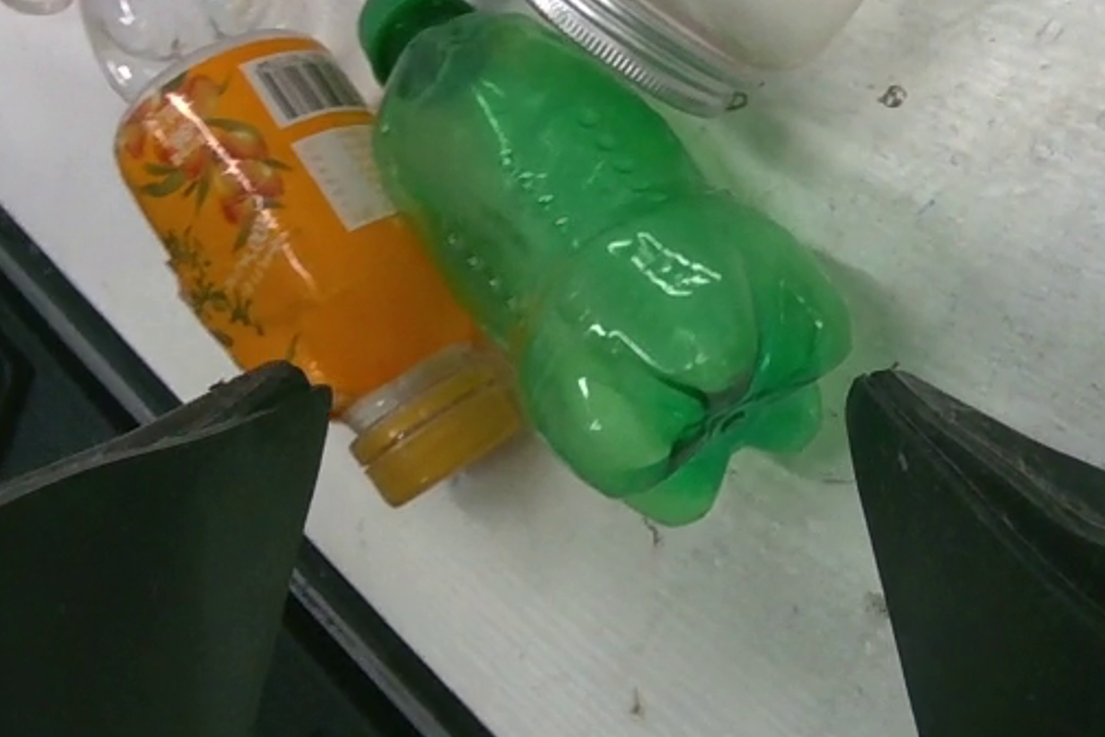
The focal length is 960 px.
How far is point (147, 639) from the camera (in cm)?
9.2
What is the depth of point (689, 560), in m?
0.226
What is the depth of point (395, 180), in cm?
22.1
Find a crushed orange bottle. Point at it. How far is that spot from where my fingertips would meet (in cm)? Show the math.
Where the fingertips would meet: pixel (583, 385), depth ≈ 14.9 cm
Crushed orange bottle: pixel (310, 281), depth ≈ 21.6 cm
Forward = object depth - fingertip depth = 21.6 - 14.9 = 6.7 cm
Right of the fingertips ≈ -6.3 cm
Down from the fingertips ≈ -1.5 cm
Distance = sqrt(forward^2 + right^2 + down^2) = sqrt(6.7^2 + (-6.3)^2 + (-1.5)^2) = 9.3 cm
